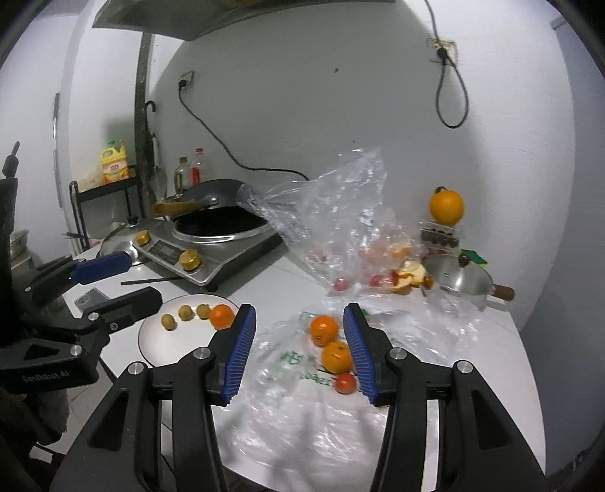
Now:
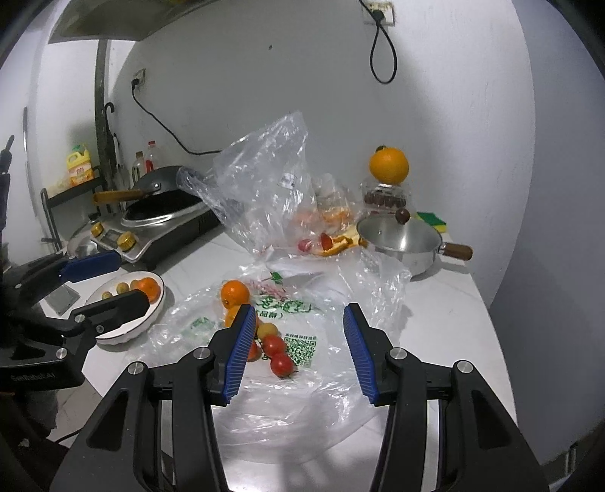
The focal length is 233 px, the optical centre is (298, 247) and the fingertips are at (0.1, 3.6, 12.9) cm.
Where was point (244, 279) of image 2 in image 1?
[331, 315]
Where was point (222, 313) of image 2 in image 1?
[313, 348]
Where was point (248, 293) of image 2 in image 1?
[337, 329]
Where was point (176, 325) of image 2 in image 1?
[262, 358]
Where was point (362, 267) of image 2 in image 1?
[443, 309]
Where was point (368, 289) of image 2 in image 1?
[448, 328]
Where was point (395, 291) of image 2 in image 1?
[475, 332]
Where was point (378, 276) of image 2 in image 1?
[456, 317]
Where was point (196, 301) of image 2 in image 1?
[280, 333]
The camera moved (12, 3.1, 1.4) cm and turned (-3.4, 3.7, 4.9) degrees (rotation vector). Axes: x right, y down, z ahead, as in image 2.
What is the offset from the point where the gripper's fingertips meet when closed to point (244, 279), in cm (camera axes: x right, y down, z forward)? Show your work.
In image 1: (331, 315)
Lens distortion: small
Without the rotation = (331, 315) rotated by (3.4, -3.7, -4.9) degrees = (320, 297)
Disparity in x = 320 − 244 = 76 px
Pixels from centre = 320 − 298 = 22 px
Depth = (focal length × move right − pixels from centre × move ahead) / disparity = (233 × 12 − 22 × 1.4) / 76 = (2796 − 30.8) / 76 = 2765.2 / 76 = 36.4 cm
Right of the camera ≈ -8.7 cm
Down from the camera ≈ 5.2 cm
From the fingertips = (right, down, depth) − fingertips = (-8.7, 5.2, 36.4) − (0.1, 3.6, 12.9) = (-8.8, 1.6, 23.5) cm
Between the fingers? no
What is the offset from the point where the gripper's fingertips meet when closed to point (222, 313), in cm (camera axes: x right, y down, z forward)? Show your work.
In image 1: (313, 348)
Lens distortion: too large to triangulate
Estimated depth ≈ 32.3 cm
Right of the camera ≈ -11.2 cm
Down from the camera ≈ 9.8 cm
From the fingertips = (right, down, depth) − fingertips = (-11.2, 9.8, 32.3) − (0.1, 3.6, 12.9) = (-11.3, 6.2, 19.4) cm
Between the fingers? no
